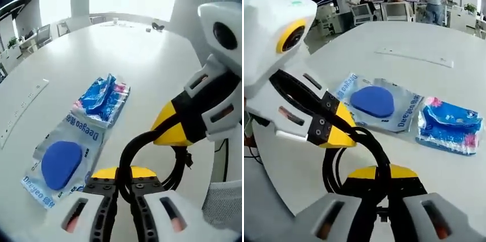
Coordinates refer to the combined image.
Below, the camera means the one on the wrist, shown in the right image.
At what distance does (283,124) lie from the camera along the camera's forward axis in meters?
0.084

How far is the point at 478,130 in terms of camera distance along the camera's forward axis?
0.149 metres

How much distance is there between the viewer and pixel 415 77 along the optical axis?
297 millimetres

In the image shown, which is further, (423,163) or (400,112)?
(400,112)

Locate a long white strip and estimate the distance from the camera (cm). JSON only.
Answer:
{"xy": [415, 57], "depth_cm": 34.9}

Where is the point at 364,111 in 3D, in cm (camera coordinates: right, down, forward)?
(-0.1, -2.2, 26.8)

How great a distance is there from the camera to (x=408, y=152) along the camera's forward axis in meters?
0.202

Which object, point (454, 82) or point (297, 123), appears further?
point (454, 82)

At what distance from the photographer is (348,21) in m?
2.545

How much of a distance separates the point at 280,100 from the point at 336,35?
428.1 cm

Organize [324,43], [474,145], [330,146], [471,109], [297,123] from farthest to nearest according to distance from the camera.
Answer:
[324,43]
[471,109]
[474,145]
[330,146]
[297,123]

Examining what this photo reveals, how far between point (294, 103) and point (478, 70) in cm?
51.2

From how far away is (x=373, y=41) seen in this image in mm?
501

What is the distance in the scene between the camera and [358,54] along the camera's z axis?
0.447 meters

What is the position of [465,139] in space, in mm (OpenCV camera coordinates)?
(188, 41, 168)

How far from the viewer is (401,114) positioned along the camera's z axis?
23.3cm

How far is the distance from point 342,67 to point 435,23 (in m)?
2.631

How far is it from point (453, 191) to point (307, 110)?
0.801 feet

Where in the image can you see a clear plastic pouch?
(377, 106)
